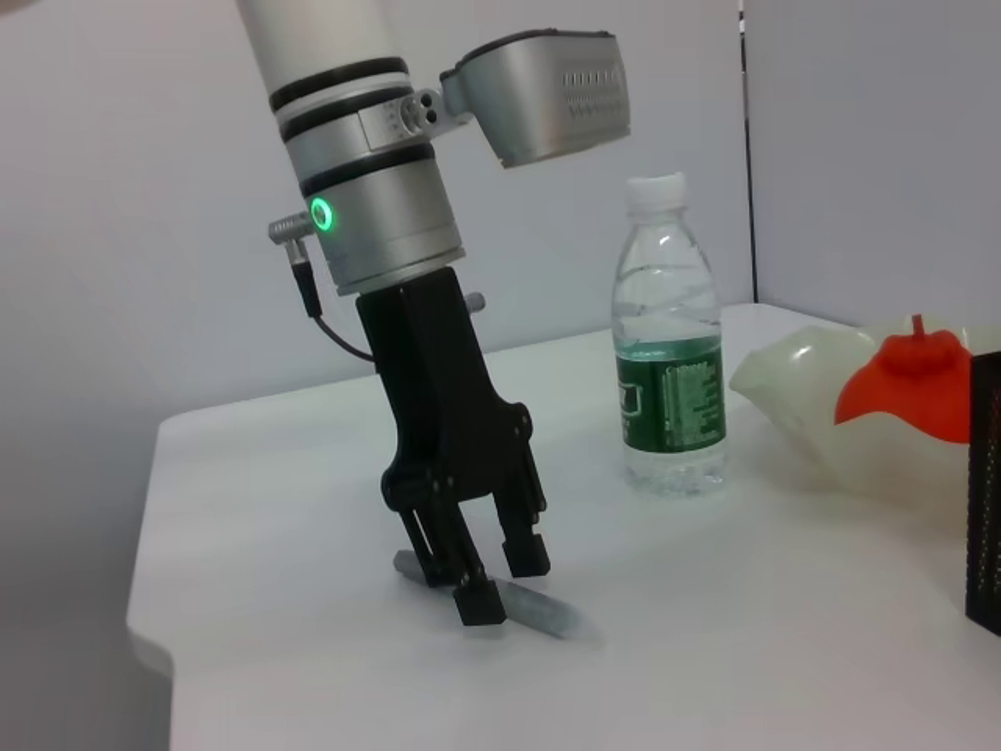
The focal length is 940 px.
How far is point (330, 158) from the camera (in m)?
0.360
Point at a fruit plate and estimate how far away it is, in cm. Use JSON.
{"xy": [873, 454], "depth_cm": 47.5}
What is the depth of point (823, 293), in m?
0.878
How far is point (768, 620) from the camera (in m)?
0.406
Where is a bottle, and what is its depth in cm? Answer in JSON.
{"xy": [665, 309], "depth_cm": 50.8}
